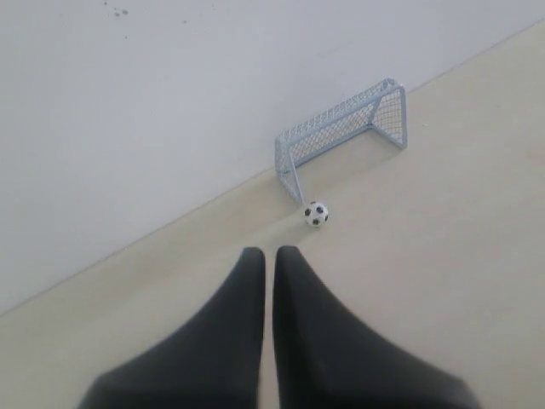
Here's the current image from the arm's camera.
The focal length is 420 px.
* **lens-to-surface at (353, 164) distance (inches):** 27.2
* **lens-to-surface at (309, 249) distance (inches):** 23.1
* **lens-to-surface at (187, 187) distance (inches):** 26.7
